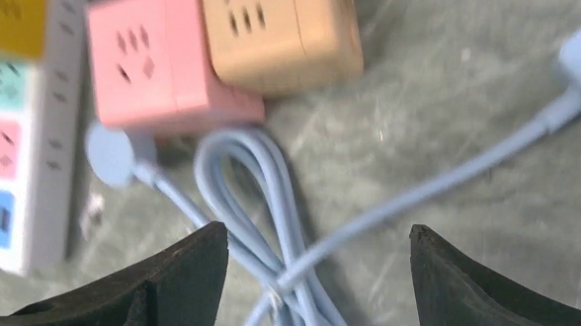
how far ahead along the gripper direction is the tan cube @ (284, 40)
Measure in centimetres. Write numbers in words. seven centimetres
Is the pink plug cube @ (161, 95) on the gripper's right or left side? left
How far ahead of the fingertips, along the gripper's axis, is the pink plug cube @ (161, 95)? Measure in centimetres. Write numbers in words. seven centimetres
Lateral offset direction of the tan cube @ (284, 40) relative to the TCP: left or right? left
